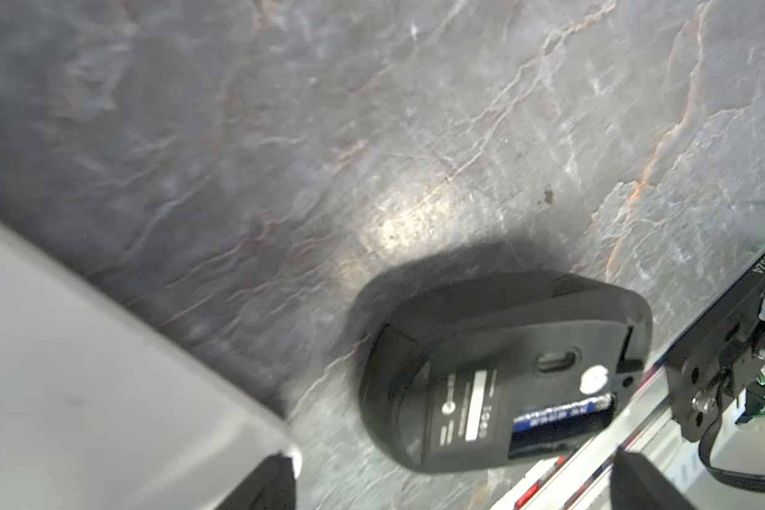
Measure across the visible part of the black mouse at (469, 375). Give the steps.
True span ~ 9.3 cm
Opposite edges: (357, 398), (651, 339)
Span in the image = sqrt((651 - 357)**2 + (398 - 339)**2) = 300 px
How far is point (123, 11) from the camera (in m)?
0.079
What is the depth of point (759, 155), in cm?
20.9
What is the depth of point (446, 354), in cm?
10.8
